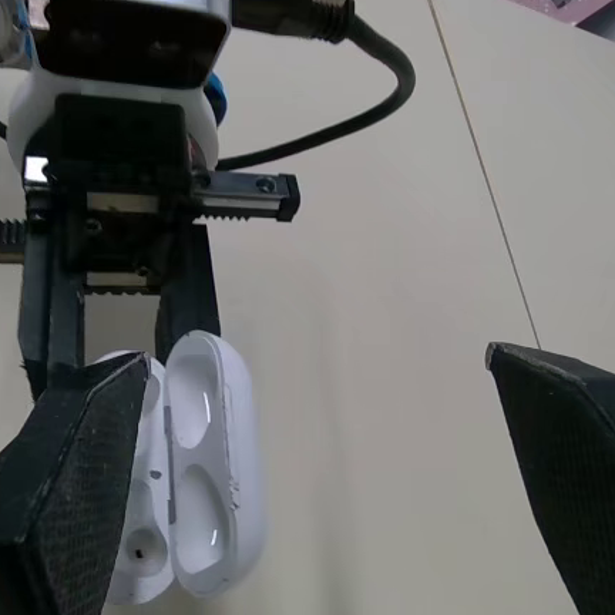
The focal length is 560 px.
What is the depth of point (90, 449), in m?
0.072
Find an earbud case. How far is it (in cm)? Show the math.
Pixel: (194, 528)
Edge pixels: (182, 586), (227, 343)
Size in the image = sqrt((227 - 182)^2 + (586 - 343)^2) = 247 px
Physical size: about 4.4 cm
Distance = focal length * physical size / size in the image = 560 * 4.4 / 247 = 10.0 cm
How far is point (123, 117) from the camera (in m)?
0.132
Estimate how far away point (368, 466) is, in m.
0.271
